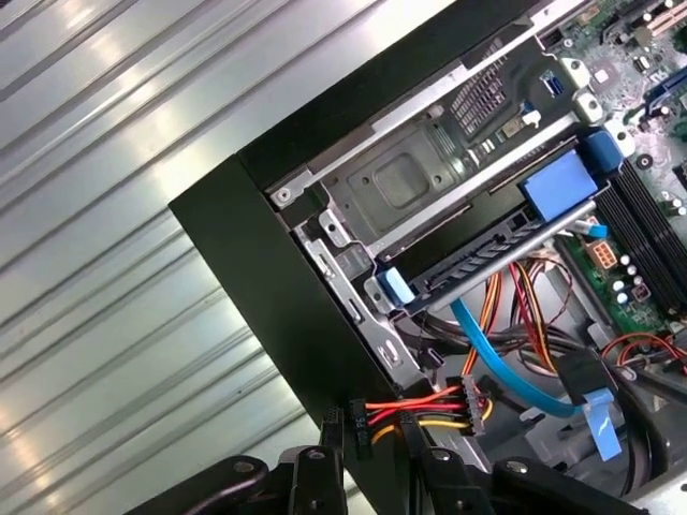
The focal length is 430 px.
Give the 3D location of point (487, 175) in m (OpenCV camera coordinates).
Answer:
(0.063, -0.038, 0.185)

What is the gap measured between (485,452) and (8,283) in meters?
0.419

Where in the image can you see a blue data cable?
[487,359]

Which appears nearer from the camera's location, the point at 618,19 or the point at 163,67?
the point at 618,19

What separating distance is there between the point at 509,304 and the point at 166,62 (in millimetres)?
334

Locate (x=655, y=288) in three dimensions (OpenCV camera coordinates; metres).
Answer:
(0.230, 0.018, 0.310)

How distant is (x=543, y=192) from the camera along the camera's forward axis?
181 millimetres

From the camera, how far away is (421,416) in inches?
6.67

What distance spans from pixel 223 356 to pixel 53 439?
0.167m

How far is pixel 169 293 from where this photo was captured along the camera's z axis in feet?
1.156

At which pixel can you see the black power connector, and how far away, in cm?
(359,424), 16.0 cm

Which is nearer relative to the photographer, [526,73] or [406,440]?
[406,440]

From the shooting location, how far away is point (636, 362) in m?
0.306

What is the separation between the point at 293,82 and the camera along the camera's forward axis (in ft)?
1.118

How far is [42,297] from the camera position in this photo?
1.169ft

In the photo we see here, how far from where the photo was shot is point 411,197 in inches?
13.21

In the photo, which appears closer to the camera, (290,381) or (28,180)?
(290,381)

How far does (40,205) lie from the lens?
0.352 metres

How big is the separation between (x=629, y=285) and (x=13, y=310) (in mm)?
499

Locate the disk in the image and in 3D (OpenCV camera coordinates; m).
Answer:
[483, 255], at (0.064, -0.003, 0.193)
